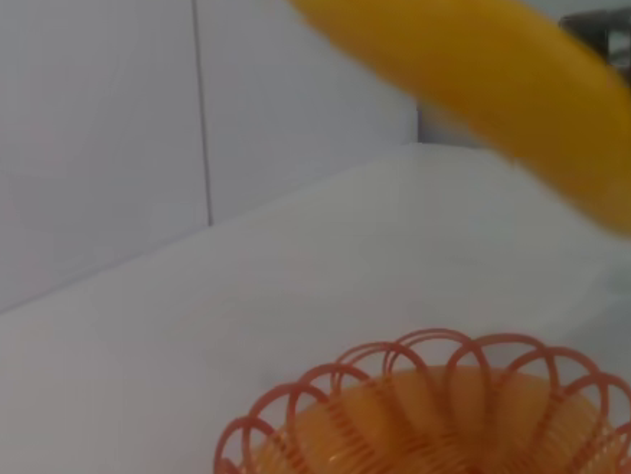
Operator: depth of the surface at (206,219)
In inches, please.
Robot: Roughly 28.3 in from the viewpoint.
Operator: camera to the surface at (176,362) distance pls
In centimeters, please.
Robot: Maybe 48.8 cm.
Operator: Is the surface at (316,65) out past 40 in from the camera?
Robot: No.
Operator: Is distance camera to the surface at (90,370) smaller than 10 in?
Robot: No.
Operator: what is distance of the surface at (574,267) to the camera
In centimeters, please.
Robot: It's roughly 60.5 cm from the lens.
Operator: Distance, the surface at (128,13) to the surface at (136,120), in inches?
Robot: About 2.9 in.
